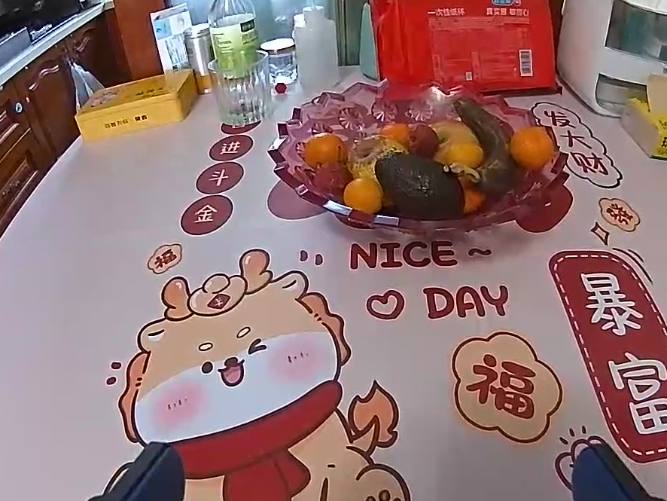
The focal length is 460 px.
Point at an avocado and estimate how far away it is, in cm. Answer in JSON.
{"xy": [415, 184], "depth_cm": 36.3}
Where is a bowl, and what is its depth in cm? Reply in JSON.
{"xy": [352, 113], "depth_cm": 48.2}
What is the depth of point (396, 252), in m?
0.405
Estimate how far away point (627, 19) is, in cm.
46.8
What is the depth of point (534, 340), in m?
0.344
